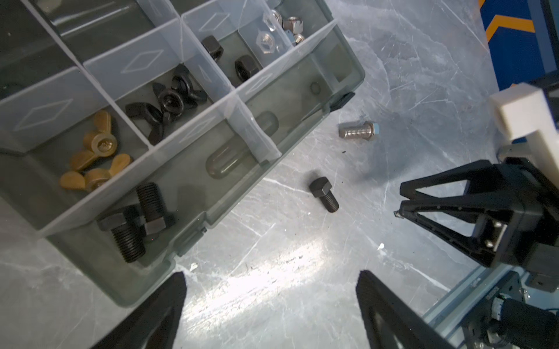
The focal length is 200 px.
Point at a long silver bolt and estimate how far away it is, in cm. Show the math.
Location: (365, 131)
Edge pixels: (339, 129), (379, 131)
Size in the image = sqrt((379 - 339)^2 + (131 - 129)^2) = 40 px
Real size ≈ 5.5 cm
Distance from the camera = focal length * real size / size in the image = 200 * 5.5 / 40 = 27.5 cm
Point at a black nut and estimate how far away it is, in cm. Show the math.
Location: (247, 69)
Edge pixels: (236, 73), (255, 61)
Size in the image = sqrt((255 - 236)^2 + (73 - 61)^2) = 22 px
Real size ≈ 2.3 cm
Distance from the camera = focal length * real size / size in the image = 200 * 2.3 / 22 = 20.9 cm
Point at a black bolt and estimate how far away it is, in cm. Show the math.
Location: (321, 187)
Edge pixels: (315, 179), (336, 210)
Size in the image = sqrt((336 - 315)^2 + (210 - 179)^2) = 37 px
Real size ≈ 4.4 cm
Distance from the camera = focal length * real size / size in the image = 200 * 4.4 / 37 = 23.8 cm
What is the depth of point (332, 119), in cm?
26.5
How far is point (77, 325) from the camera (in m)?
0.15
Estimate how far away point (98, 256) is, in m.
0.16
